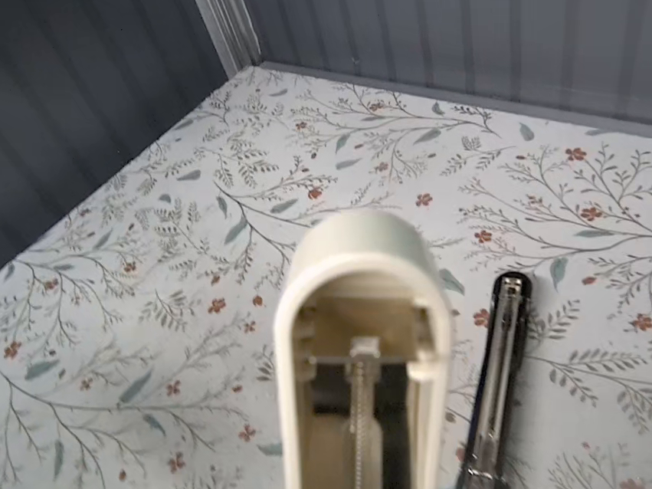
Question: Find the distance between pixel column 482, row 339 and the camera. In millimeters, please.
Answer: Roughly 372 millimeters.

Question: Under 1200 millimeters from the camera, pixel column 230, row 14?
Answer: Yep.

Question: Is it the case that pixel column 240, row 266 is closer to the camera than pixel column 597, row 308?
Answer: Nope.

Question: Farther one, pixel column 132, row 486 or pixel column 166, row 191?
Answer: I think pixel column 166, row 191.

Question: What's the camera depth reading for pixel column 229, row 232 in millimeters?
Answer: 539 millimeters or so.

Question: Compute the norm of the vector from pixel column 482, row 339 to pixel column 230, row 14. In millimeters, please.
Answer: approx 615 millimeters

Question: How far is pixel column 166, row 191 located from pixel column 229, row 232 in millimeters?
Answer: Around 127 millimeters, point to point.

